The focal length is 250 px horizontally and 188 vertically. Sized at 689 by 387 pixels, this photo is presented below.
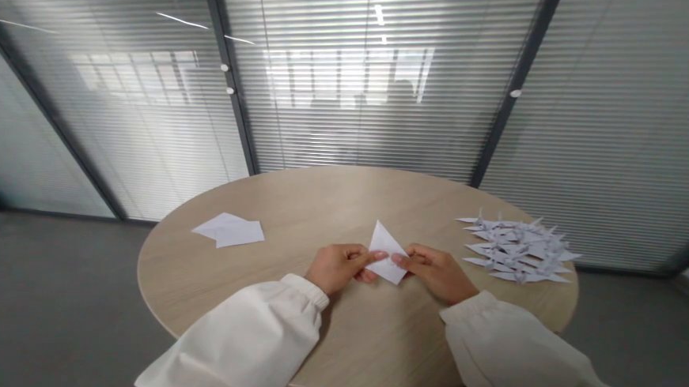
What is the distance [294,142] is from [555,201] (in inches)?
65.18

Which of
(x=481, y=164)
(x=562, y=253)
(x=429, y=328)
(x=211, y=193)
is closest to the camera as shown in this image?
(x=429, y=328)

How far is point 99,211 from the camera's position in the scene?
6.117 ft

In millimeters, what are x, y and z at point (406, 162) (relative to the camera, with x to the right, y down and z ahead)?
(424, -281, 1764)

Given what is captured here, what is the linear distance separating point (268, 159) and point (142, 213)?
131.2cm

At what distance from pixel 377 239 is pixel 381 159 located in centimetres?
153.2

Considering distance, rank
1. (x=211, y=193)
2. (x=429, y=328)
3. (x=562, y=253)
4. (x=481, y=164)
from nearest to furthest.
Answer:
(x=429, y=328) → (x=562, y=253) → (x=211, y=193) → (x=481, y=164)

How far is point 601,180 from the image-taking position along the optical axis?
3.575 feet

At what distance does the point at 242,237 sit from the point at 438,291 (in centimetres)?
36.9

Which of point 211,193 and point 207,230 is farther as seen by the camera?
point 211,193

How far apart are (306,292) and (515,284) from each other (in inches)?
12.89

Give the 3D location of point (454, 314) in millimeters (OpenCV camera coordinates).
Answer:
(123, 180, 274)

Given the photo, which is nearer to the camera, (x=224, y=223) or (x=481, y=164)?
(x=224, y=223)

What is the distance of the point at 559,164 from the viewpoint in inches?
42.17

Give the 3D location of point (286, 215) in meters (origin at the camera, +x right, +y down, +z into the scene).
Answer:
(-0.139, 0.069, 0.595)

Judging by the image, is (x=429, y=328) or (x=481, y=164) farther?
(x=481, y=164)

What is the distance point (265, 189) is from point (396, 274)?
1.718ft

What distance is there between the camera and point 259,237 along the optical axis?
0.50 m

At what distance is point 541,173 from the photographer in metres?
1.10

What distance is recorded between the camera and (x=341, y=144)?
2.00 meters

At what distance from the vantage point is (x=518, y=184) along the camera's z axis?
1.14m

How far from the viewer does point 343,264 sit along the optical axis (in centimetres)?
32.0

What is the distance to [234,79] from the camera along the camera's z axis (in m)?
1.09
